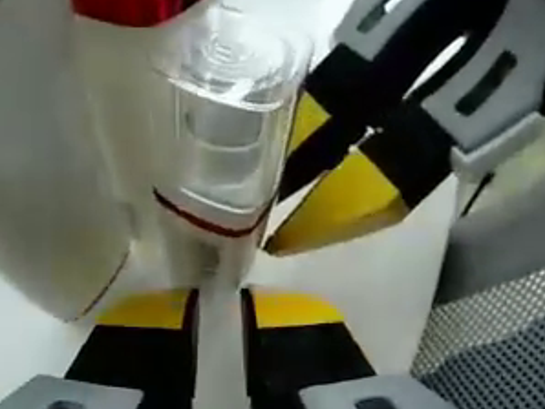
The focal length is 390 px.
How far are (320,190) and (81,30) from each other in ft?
0.265

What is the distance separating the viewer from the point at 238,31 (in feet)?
0.246

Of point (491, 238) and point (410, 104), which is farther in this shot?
point (491, 238)

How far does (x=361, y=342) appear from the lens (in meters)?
0.164

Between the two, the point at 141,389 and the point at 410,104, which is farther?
the point at 410,104

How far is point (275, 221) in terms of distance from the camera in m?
0.189

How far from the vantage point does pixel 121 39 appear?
0.071 meters

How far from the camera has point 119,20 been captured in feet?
0.223

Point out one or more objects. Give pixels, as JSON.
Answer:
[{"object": "small white bottle", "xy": [218, 130]}]

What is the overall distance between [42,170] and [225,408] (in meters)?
0.116

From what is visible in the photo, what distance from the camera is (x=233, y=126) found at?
6.9 cm

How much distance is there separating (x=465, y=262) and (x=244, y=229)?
0.155 m

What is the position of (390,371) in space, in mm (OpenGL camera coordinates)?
(54, -76, -158)

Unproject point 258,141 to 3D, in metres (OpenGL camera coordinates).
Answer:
(-0.003, 0.012, -0.075)

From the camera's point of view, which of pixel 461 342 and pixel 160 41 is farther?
pixel 461 342

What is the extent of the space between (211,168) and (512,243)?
0.171 meters

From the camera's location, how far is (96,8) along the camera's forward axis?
0.214 ft

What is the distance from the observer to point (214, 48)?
0.071 meters
